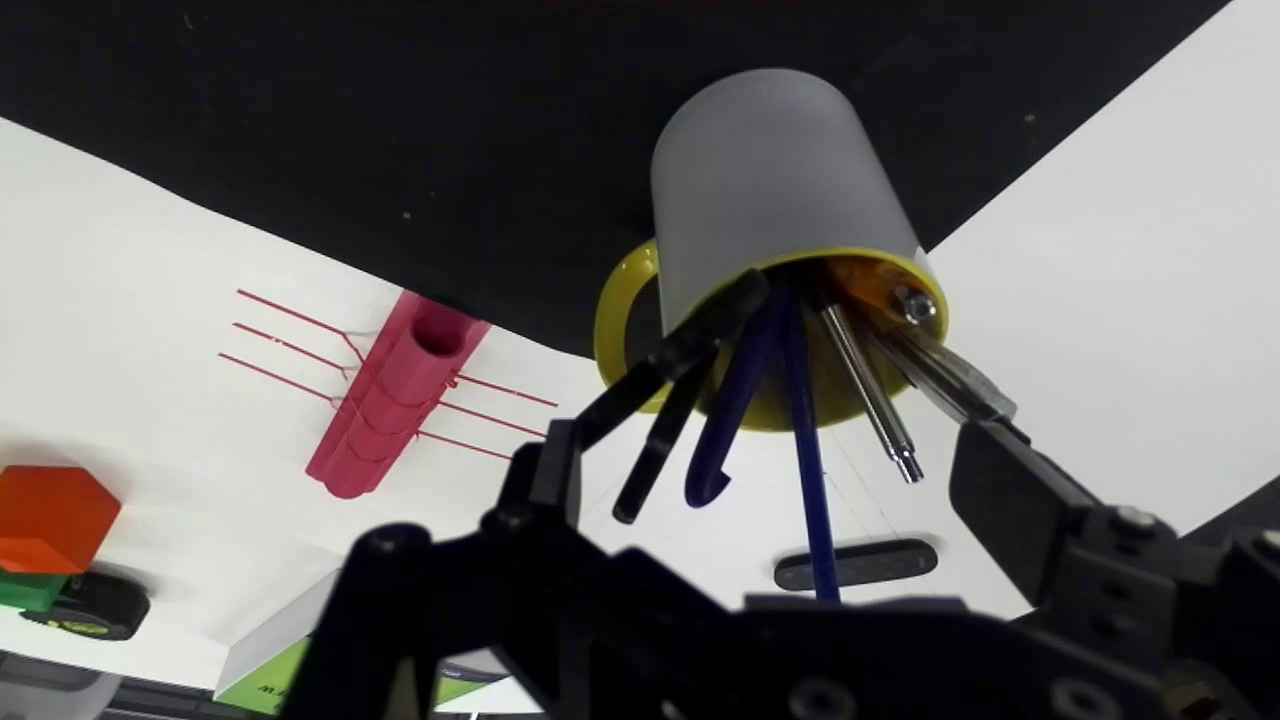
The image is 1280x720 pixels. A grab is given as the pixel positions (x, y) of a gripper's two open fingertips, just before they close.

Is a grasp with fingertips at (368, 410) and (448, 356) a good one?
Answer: No

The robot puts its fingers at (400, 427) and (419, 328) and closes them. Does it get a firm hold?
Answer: No

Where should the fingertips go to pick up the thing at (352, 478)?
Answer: [[329, 386], [446, 429]]

